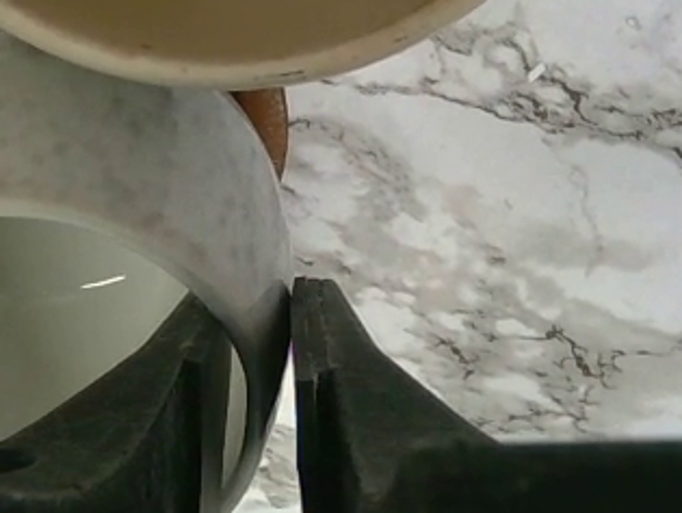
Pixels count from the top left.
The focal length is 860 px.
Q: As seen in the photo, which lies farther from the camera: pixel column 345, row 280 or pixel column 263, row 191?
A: pixel column 345, row 280
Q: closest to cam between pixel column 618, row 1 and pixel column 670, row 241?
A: pixel column 618, row 1
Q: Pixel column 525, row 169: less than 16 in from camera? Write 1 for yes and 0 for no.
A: 1
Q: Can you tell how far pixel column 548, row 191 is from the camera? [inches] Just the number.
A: 9.1
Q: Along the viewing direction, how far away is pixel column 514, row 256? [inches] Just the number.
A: 9.6
